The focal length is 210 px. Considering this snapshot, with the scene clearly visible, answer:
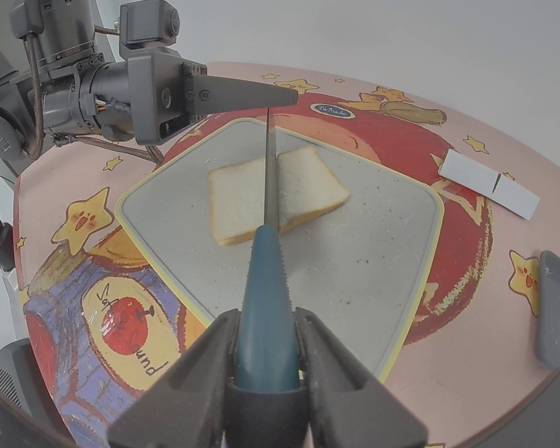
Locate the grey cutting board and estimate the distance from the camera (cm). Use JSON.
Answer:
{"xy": [378, 258], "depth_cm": 14.2}

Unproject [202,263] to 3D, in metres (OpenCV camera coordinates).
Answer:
(-0.054, 0.029, 0.145)

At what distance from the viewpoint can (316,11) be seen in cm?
29.2

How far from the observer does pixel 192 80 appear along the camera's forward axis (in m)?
0.11

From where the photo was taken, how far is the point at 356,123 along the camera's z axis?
0.25 metres

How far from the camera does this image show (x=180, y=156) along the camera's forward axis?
21.9cm

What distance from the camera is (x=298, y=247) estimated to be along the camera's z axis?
0.493 feet

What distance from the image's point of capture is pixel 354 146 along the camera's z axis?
0.729 feet

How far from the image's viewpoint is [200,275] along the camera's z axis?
14.0 cm

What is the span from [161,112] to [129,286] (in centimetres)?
12.5

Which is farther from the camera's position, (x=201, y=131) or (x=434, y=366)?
(x=201, y=131)

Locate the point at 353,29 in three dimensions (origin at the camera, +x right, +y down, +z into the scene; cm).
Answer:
(14.2, -35.2, 28.8)

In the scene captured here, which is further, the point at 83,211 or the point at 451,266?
the point at 83,211

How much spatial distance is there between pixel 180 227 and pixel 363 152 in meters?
0.20

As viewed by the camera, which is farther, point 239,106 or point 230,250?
point 230,250

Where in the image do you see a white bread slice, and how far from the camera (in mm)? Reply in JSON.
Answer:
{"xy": [303, 187], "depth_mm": 169}

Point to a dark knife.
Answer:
[269, 171]

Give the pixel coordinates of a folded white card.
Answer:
[491,184]

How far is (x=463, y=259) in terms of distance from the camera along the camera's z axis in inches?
5.46

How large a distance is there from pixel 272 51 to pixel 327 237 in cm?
48.4

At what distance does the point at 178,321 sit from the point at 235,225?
75mm
